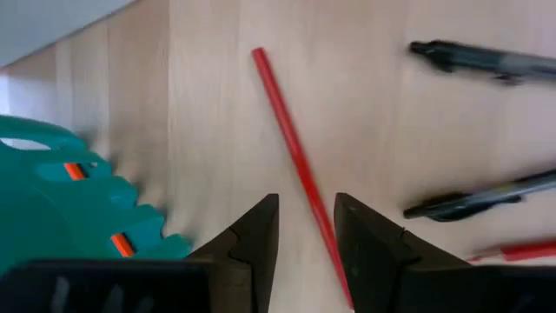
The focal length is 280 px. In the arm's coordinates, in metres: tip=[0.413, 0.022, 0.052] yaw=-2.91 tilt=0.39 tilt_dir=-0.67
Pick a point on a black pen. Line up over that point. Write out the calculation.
Black pen: pixel (514, 65)
Going straight down, the gripper lands at: (322, 188)
Error right in the picture ≈ 0.091 m
Error up in the picture ≈ 0.063 m
Picture right, in the arm's axes = (cos(yaw), sin(yaw)) = (cos(-2.91), sin(-2.91)) = (-0.973, -0.230)
Picture up, in the arm's axes = (-sin(yaw), cos(yaw)) = (0.230, -0.973)
Move = error right × picture right + error up × picture up = 0.091 × (-0.973, -0.230) + 0.063 × (0.230, -0.973) = (-0.074, -0.082) m
Target = tip + move = (0.413, 0.022) + (-0.074, -0.082) = (0.339, -0.060) m
Length of the move = √((-0.074)² + (-0.082)²) = 0.110 m
Already lined up (within 0.02 m)? 0.110 ≥ 0.02, so no
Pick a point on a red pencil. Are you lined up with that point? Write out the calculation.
Red pencil: pixel (259, 56)
Going straight down, the gripper lands at: (322, 188)
Error right in the picture ≈ -0.035 m
Error up in the picture ≈ 0.077 m
Picture right, in the arm's axes = (cos(yaw), sin(yaw)) = (cos(-2.91), sin(-2.91)) = (-0.973, -0.230)
Picture up, in the arm's axes = (-sin(yaw), cos(yaw)) = (0.230, -0.973)
Move = error right × picture right + error up × picture up = -0.035 × (-0.973, -0.230) + 0.077 × (0.230, -0.973) = (0.052, -0.067) m
Target = tip + move = (0.413, 0.022) + (0.052, -0.067) = (0.465, -0.045) m
Length of the move = √(0.052² + (-0.067)²) = 0.085 m
Lined up (within 0.02 m)? 0.085 ≥ 0.02, so no
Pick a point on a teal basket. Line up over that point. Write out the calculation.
Teal basket: pixel (64, 214)
Going straight down, the gripper lands at: (322, 188)
Error right in the picture ≈ -0.113 m
Error up in the picture ≈ -0.007 m
Picture right, in the arm's axes = (cos(yaw), sin(yaw)) = (cos(-2.91), sin(-2.91)) = (-0.973, -0.230)
Picture up, in the arm's axes = (-sin(yaw), cos(yaw)) = (0.230, -0.973)
Move = error right × picture right + error up × picture up = -0.113 × (-0.973, -0.230) + (-0.007) × (0.230, -0.973) = (0.108, 0.033) m
Target = tip + move = (0.413, 0.022) + (0.108, 0.033) = (0.521, 0.055) m
Length of the move = √(0.108² + 0.033²) = 0.113 m
Already lined up (within 0.02 m)? 0.113 ≥ 0.02, so no
